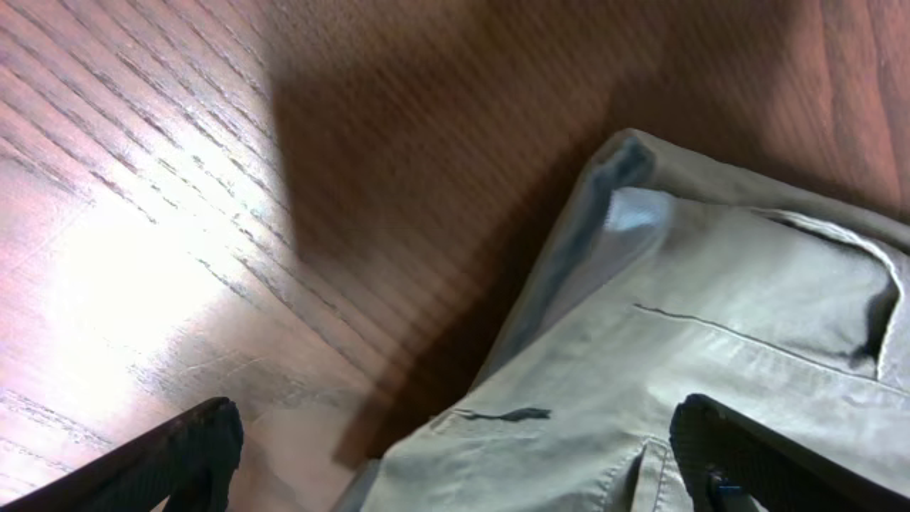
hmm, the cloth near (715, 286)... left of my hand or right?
Pretty sure it's right.
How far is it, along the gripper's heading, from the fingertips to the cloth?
Roughly 85 mm ahead of the tips.
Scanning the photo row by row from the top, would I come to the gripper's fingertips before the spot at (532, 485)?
Yes.
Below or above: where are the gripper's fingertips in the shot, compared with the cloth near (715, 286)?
The gripper's fingertips appear below the cloth near (715, 286) in the shot.
